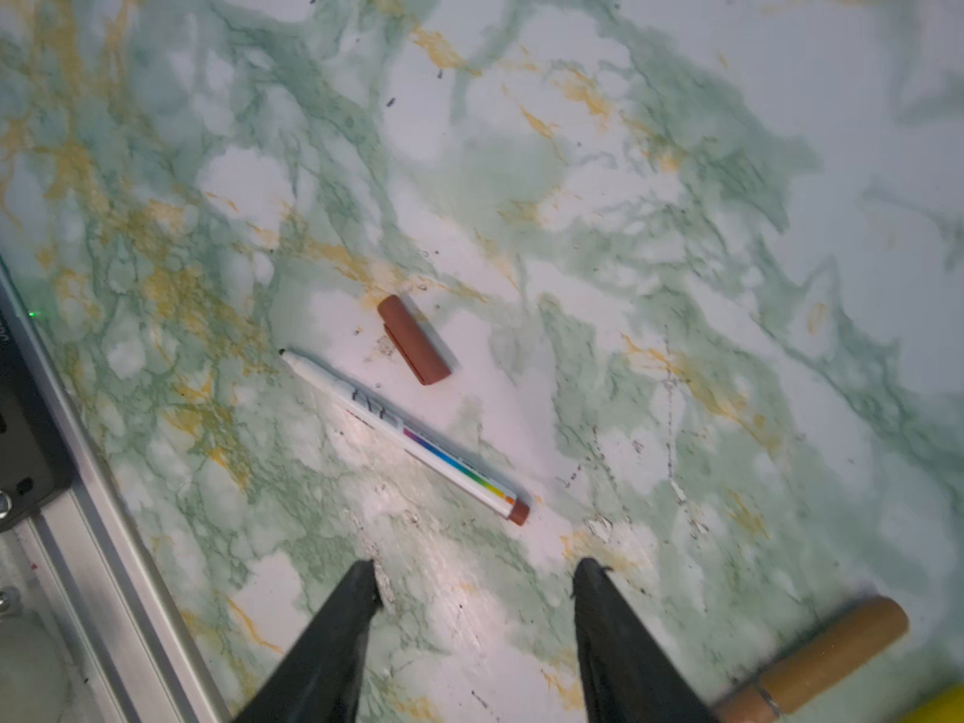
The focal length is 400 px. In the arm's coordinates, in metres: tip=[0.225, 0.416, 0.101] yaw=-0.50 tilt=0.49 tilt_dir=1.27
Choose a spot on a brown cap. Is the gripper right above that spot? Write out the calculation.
Brown cap: pixel (414, 340)
Where the gripper would land: (485, 480)
Error right in the picture: about -0.031 m
Error up in the picture: about 0.056 m
Picture right, in the arm's axes = (cos(yaw), sin(yaw)) = (cos(-0.50), sin(-0.50)) = (0.878, -0.479)
Picture up, in the arm's axes = (-sin(yaw), cos(yaw)) = (0.479, 0.878)
Move = error right * picture right + error up * picture up = -0.031 * (0.878, -0.479) + 0.056 * (0.479, 0.878) = (0.000, 0.064) m
Goal = tip + move = (0.225, 0.416) + (0.000, 0.064) = (0.225, 0.480) m
Length of the move = sqrt(0.000^2 + 0.064^2) = 0.064 m
Lined up (within 0.02 m)? 0.064 >= 0.02, so no
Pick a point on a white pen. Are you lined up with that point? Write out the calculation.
White pen: pixel (405, 438)
Where the gripper would land: (485, 480)
Error right in the picture: about -0.035 m
Error up in the picture: about 0.016 m
Picture right, in the arm's axes = (cos(yaw), sin(yaw)) = (cos(-0.50), sin(-0.50)) = (0.878, -0.479)
Picture up, in the arm's axes = (-sin(yaw), cos(yaw)) = (0.479, 0.878)
Move = error right * picture right + error up * picture up = -0.035 * (0.878, -0.479) + 0.016 * (0.479, 0.878) = (-0.023, 0.031) m
Goal = tip + move = (0.225, 0.416) + (-0.023, 0.031) = (0.202, 0.447) m
Length of the move = sqrt((-0.023)^2 + 0.031^2) = 0.039 m
Lined up (within 0.02 m)? 0.039 >= 0.02, so no
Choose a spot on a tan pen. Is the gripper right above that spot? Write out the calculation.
Tan pen: pixel (818, 658)
Where the gripper would land: (485, 480)
Error right in the picture: about 0.129 m
Error up in the picture: about -0.062 m
Picture right, in the arm's axes = (cos(yaw), sin(yaw)) = (cos(-0.50), sin(-0.50)) = (0.878, -0.479)
Picture up, in the arm's axes = (-sin(yaw), cos(yaw)) = (0.479, 0.878)
Move = error right * picture right + error up * picture up = 0.129 * (0.878, -0.479) + (-0.062) * (0.479, 0.878) = (0.084, -0.116) m
Goal = tip + move = (0.225, 0.416) + (0.084, -0.116) = (0.309, 0.300) m
Length of the move = sqrt(0.084^2 + (-0.116)^2) = 0.143 m
Lined up (within 0.02 m)? 0.143 >= 0.02, so no
